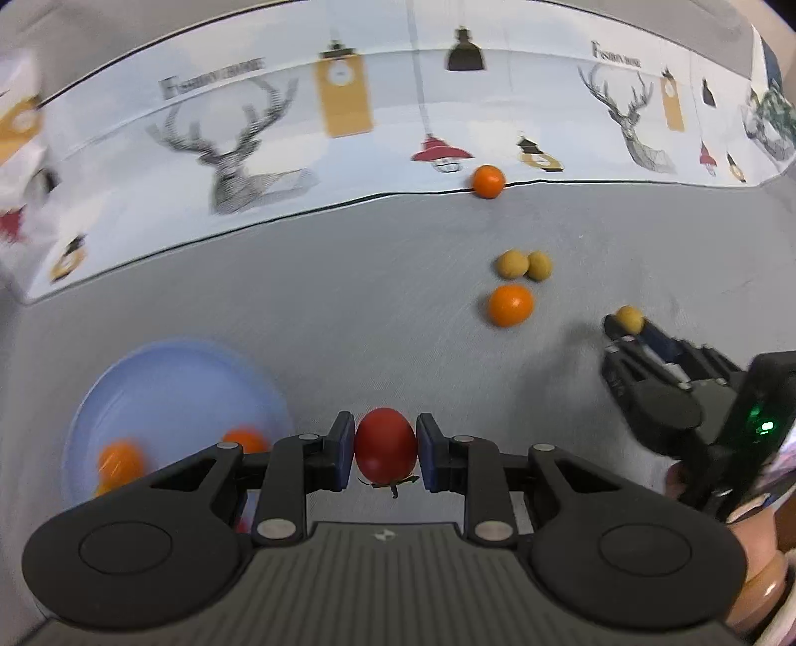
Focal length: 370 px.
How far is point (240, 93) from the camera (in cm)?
35.1
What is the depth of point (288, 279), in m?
0.314
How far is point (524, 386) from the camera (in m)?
0.272
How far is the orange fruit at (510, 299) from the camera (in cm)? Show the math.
Actual span ≈ 3.3 cm
Opposite edges: (510, 284), (510, 326)
Span in pixels = 326 − 284 = 42 px
Depth = focal length × actual span ÷ span in pixels = 370 × 3.3 ÷ 42 = 29.1 cm
